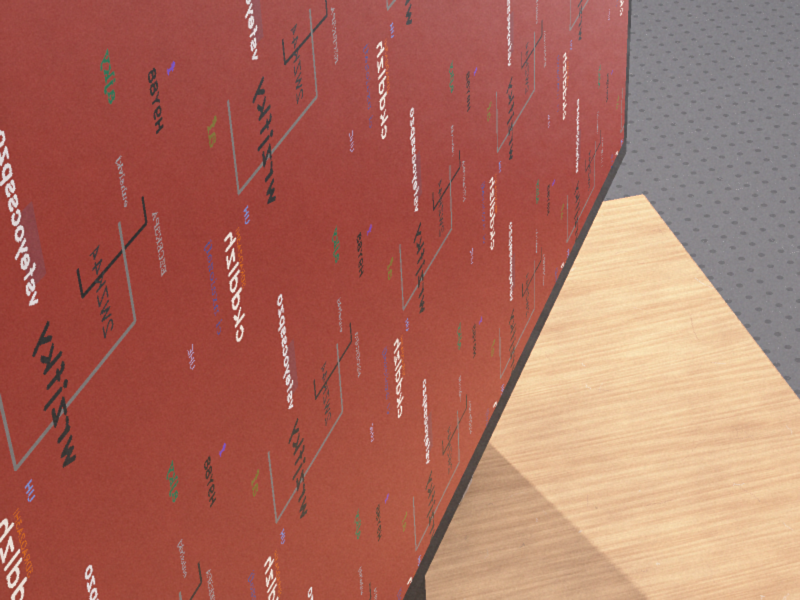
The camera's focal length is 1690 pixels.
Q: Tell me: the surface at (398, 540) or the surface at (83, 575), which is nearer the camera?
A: the surface at (83, 575)
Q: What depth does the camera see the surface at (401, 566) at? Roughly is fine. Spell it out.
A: fifty-five centimetres
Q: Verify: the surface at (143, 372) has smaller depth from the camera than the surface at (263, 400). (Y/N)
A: Y
